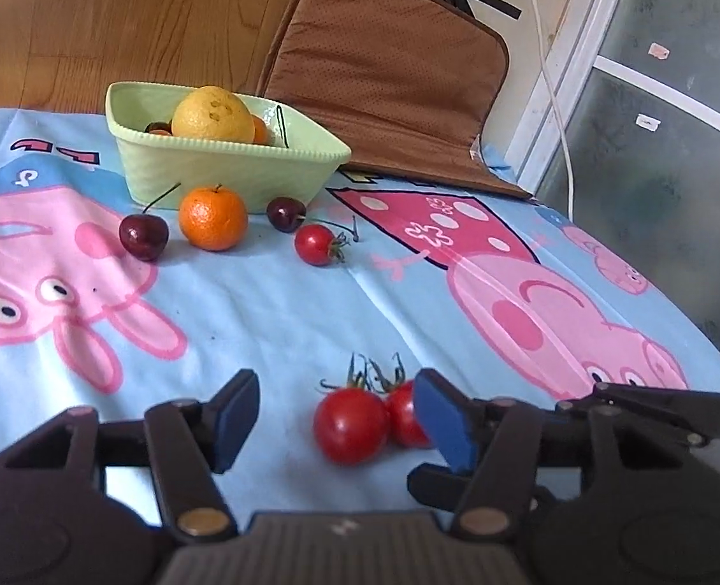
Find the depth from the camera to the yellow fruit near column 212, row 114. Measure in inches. approx. 12.6 in
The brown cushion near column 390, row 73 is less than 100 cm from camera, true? yes
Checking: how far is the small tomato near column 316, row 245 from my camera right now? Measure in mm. approx. 284 mm
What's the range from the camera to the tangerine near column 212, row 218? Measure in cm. approx. 25.3 cm
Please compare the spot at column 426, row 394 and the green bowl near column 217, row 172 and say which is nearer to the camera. the spot at column 426, row 394
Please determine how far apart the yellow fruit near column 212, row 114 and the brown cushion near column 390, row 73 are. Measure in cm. approx. 34.6 cm
